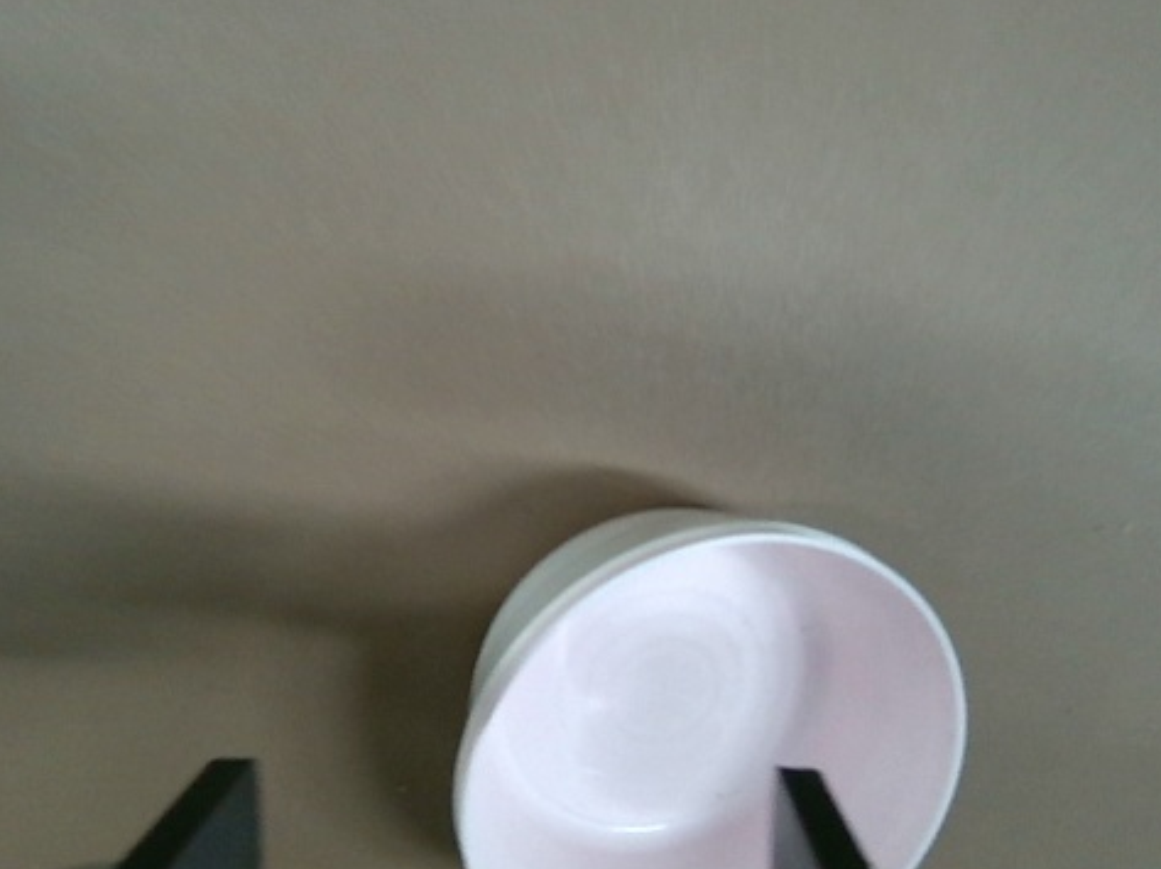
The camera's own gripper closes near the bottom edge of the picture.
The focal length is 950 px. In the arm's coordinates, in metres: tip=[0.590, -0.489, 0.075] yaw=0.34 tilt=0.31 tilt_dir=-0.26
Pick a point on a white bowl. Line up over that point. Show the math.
White bowl: at (520, 620)
Where the gripper would land: (470, 690)
Offset right in the image ≈ 0.010 m
Offset up in the image ≈ 0.020 m
Image right, in the arm's axes = (cos(yaw), sin(yaw)) = (cos(0.34), sin(0.34)) = (0.943, 0.333)
Image up, in the arm's axes = (-sin(yaw), cos(yaw)) = (-0.333, 0.943)
Move = offset right × image right + offset up × image up = 0.010 × (0.943, 0.333) + 0.020 × (-0.333, 0.943) = (0.003, 0.022) m
New position = tip + move = (0.590, -0.489) + (0.003, 0.022) = (0.593, -0.467) m
Length of the move = √(0.003² + 0.022²) = 0.022 m
Already lined up (within 0.02 m)? 0.022 ≥ 0.02, so no
